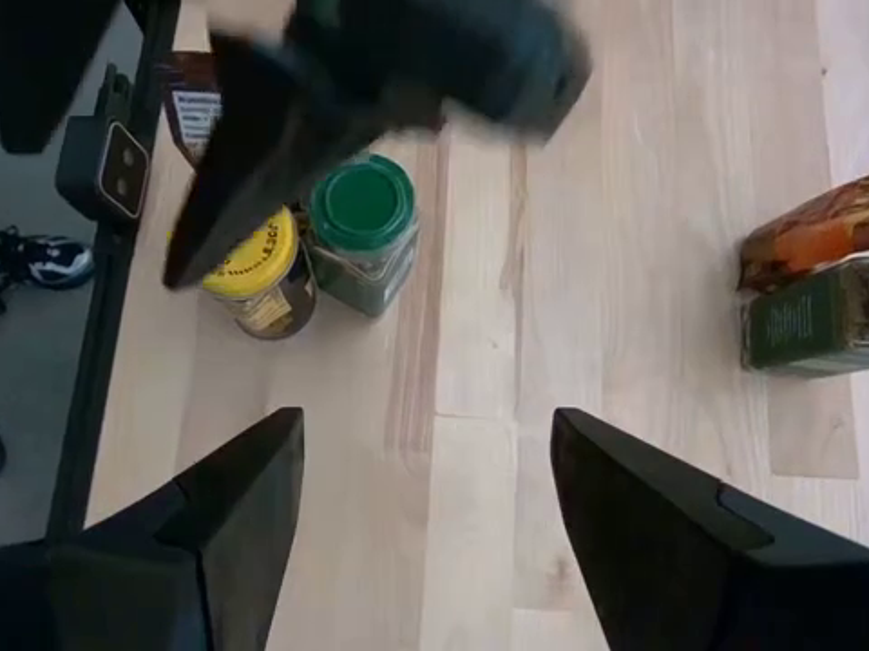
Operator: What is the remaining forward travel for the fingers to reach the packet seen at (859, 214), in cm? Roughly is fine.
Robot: 17
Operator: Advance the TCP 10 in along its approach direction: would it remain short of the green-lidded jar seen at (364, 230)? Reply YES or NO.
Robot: NO
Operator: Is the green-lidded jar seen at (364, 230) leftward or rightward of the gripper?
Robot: left
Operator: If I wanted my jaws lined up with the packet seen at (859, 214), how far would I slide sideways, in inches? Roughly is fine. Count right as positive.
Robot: 8
